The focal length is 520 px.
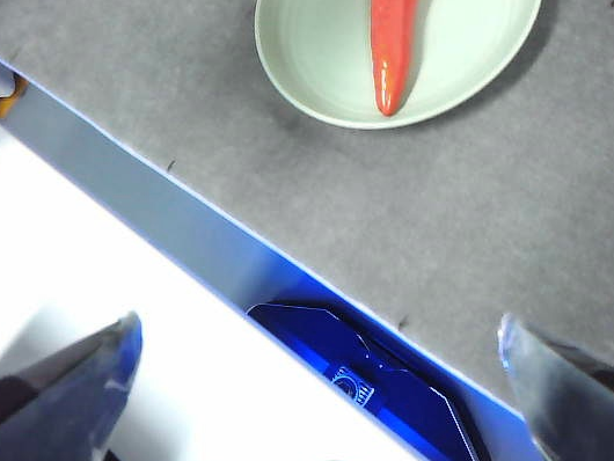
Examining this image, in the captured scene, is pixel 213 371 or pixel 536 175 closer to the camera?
pixel 536 175

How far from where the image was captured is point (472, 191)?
0.330 m

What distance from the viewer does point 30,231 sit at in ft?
1.456

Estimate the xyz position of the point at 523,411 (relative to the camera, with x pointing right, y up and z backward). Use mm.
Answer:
(50, -42, -119)

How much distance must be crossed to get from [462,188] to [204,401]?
224 mm

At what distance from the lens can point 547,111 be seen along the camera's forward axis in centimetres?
32.6

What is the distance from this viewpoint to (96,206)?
16.84 inches

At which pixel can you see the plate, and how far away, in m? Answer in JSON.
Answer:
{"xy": [316, 33], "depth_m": 0.396}

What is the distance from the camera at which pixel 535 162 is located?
32.1 centimetres

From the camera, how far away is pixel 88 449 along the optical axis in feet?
0.347

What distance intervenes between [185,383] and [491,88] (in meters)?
0.289

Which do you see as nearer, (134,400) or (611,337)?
(611,337)

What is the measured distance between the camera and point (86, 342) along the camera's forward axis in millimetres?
112

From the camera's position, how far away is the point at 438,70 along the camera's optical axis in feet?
1.161

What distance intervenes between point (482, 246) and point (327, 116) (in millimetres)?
134

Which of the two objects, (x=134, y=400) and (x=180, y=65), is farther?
(x=180, y=65)

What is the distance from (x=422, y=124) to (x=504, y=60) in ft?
0.209

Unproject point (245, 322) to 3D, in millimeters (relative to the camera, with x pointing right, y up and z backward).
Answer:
(-42, -63, -360)
